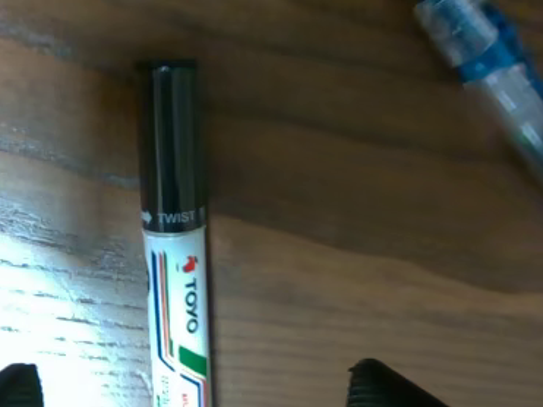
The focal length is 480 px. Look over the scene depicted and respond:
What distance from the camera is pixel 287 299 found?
0.13 metres

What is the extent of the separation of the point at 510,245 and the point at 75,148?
124mm

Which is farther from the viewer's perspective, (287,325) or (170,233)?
(287,325)

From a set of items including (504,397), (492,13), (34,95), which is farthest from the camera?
(504,397)

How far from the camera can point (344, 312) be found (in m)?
0.14

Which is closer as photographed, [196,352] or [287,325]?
[196,352]

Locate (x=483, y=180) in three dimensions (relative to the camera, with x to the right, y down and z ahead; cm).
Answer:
(5.7, -0.6, 14.2)

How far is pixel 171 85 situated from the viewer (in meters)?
0.10

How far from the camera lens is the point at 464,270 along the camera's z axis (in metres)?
0.15

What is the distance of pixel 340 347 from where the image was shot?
14.2 cm

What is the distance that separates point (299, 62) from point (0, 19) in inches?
2.77

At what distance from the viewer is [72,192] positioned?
0.366 feet

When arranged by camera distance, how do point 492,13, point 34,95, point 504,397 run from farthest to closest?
point 504,397, point 492,13, point 34,95

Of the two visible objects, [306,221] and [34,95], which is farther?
[306,221]

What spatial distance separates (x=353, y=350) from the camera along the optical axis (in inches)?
5.66

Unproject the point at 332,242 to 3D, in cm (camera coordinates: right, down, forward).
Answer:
(1.6, 1.1, 13.4)

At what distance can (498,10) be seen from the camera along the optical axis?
0.13 meters

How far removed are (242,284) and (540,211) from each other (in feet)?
0.29

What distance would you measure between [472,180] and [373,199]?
0.03 metres

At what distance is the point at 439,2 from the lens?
0.12m

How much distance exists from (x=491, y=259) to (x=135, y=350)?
4.15 inches

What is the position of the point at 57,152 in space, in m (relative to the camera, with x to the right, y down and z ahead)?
(-0.051, -0.012, 0.109)
